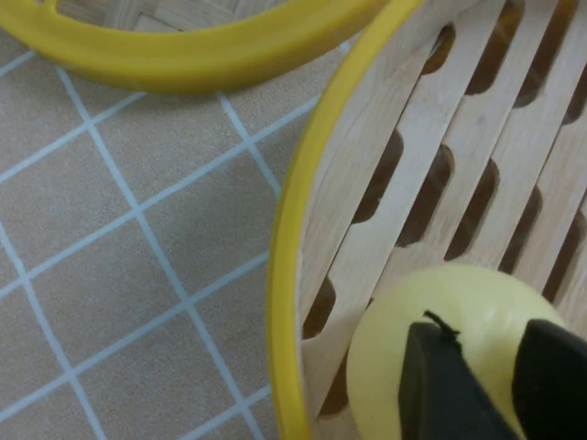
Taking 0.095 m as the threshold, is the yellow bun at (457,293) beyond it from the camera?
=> Yes.
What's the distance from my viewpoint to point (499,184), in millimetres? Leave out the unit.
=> 163
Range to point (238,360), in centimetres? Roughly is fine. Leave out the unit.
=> 19
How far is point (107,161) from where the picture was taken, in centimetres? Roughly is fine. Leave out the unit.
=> 21
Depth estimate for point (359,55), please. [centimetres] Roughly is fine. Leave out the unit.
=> 14
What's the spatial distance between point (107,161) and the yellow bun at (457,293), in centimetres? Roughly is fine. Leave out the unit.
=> 14
